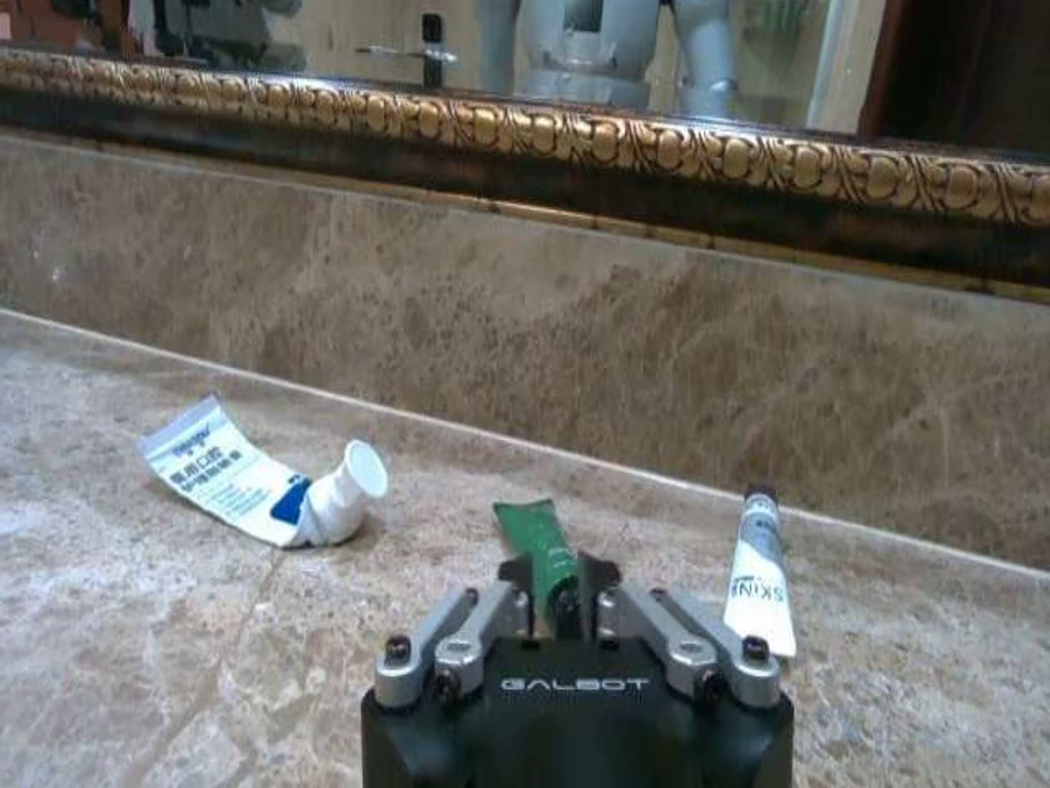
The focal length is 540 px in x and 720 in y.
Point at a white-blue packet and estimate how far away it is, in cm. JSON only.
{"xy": [246, 476], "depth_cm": 32.2}
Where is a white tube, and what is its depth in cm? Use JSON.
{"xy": [758, 567], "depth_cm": 28.3}
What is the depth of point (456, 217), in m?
0.38
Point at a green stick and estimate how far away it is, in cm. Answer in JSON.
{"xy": [534, 529], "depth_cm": 30.1}
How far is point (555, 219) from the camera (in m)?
0.36
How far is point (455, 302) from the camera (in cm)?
39.0
